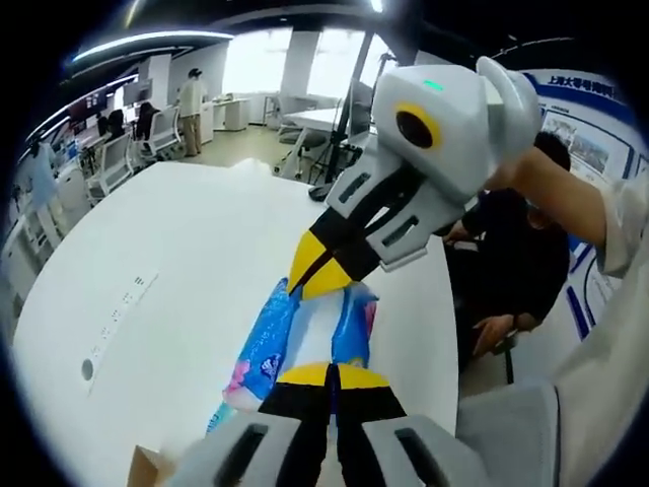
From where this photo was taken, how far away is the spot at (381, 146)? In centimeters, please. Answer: Close to 12.6 centimeters.
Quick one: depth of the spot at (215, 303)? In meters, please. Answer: The depth is 0.296 meters.
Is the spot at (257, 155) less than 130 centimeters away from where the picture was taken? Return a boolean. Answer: False
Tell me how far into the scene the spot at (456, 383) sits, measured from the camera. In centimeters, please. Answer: 27.4 centimeters from the camera.
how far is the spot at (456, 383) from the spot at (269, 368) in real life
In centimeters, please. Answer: Best guess: 32.3 centimeters.
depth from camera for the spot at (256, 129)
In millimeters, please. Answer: Roughly 3422 millimeters.
